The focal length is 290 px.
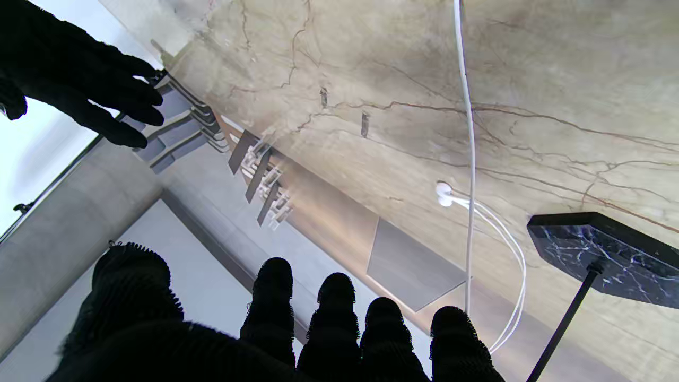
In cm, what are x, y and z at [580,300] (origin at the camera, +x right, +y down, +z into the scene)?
(17.3, 6.9, 19.9)

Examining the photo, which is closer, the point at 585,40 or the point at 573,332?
the point at 585,40

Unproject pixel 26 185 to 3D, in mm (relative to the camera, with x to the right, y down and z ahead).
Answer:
(-1440, -75, 1347)

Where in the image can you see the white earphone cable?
(472, 161)

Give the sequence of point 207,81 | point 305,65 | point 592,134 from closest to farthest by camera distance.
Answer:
point 592,134 → point 305,65 → point 207,81

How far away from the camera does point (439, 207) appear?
0.35 metres

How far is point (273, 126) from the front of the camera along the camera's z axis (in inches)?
22.16

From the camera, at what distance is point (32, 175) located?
134.5 cm

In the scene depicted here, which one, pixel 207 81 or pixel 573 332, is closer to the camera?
pixel 573 332

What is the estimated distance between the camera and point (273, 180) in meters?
0.75

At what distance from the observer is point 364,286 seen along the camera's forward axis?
59.7 cm

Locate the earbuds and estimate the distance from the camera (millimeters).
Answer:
[444, 193], 286 millimeters

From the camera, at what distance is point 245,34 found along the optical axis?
1.005 ft

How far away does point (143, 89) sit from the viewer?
311 millimetres

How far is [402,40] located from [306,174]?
0.57m

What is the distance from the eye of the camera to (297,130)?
476mm

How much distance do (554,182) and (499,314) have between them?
424 millimetres

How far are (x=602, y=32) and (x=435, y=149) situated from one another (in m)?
0.14

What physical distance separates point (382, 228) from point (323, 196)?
0.536ft
